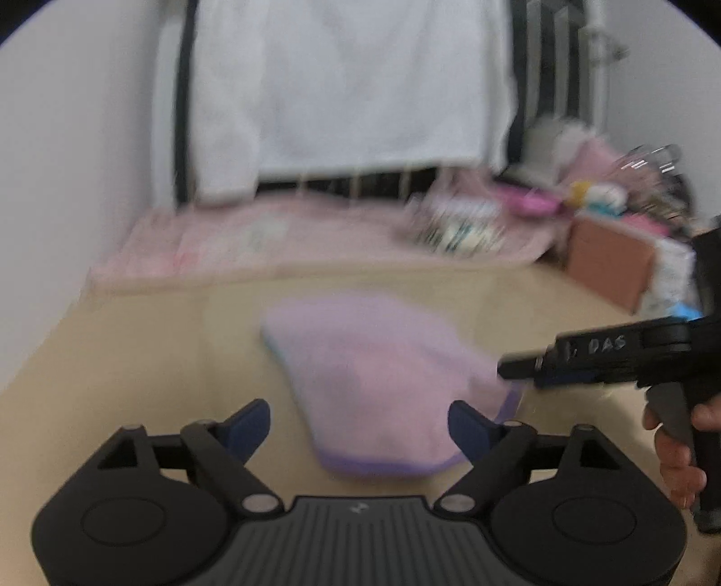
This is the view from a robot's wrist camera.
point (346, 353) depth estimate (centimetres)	30
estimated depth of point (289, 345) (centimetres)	30
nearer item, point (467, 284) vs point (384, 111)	point (467, 284)
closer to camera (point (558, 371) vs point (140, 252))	point (558, 371)
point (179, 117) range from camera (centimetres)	64
